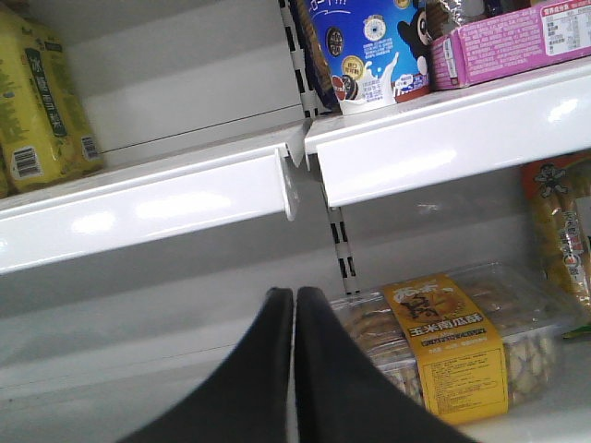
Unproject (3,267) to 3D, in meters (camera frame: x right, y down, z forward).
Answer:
(-0.150, 0.031, 0.236)

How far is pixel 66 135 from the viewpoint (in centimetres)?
49.2

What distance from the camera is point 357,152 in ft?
0.623

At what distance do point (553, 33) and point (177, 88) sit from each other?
41.2 cm

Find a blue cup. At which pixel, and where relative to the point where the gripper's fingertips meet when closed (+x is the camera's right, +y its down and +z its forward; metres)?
[369,51], offset (0.049, -0.134, 0.183)

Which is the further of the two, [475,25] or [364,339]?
[364,339]

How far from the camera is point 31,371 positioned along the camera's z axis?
66.3 cm

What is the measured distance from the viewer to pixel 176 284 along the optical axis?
24.21 inches

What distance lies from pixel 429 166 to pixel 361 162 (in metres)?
0.027

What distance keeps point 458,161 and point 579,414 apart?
332mm

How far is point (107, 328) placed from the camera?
0.637m

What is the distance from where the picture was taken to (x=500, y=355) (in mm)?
378

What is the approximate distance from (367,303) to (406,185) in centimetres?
33.2

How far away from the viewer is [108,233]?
0.229 metres

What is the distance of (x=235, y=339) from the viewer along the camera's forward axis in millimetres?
626

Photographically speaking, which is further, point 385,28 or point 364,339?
point 364,339

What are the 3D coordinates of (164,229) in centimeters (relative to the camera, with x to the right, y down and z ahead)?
(-6.4, 1.1, 22.5)

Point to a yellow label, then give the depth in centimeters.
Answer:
(452,351), 37.6 centimeters

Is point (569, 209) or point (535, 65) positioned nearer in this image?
point (535, 65)
